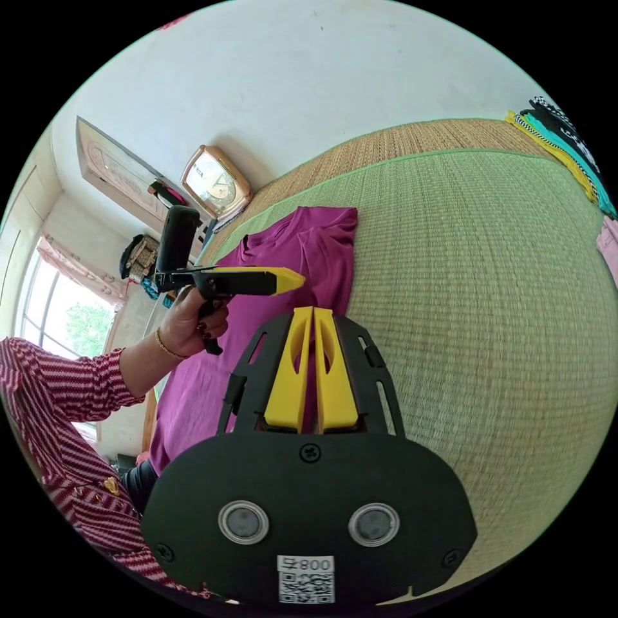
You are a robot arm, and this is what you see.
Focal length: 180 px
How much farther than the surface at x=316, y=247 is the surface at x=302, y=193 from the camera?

Approximately 179mm.

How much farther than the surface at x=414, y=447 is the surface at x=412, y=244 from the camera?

Approximately 149mm.

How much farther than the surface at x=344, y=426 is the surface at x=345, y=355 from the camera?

Approximately 26mm.

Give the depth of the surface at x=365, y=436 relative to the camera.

Approximately 48mm.

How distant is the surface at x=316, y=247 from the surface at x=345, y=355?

Approximately 205mm.

